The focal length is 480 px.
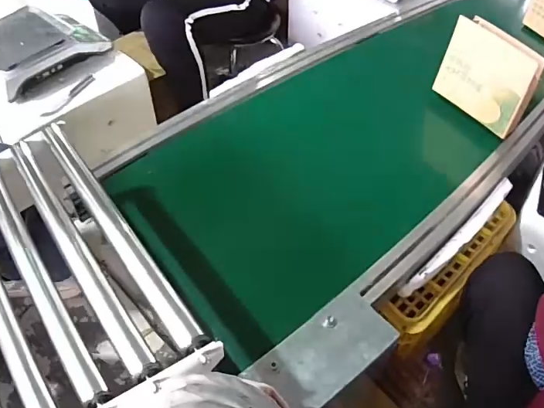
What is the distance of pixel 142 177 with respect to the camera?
2.686 feet

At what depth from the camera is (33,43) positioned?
1.065 meters

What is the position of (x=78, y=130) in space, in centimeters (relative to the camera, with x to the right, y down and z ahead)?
(-46.1, -18.8, 108.0)

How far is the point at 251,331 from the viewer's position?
2.032ft

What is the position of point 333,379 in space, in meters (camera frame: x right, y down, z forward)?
(0.082, 0.212, 0.558)

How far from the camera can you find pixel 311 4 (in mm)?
1544

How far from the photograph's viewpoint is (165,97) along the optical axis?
123.4cm

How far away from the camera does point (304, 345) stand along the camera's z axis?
590 mm

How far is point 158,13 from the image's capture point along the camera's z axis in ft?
3.566

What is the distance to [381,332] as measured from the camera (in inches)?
23.79

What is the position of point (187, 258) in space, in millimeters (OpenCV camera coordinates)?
(-120, 78, 668)

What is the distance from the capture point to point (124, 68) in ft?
3.735

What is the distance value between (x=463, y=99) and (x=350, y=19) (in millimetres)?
697
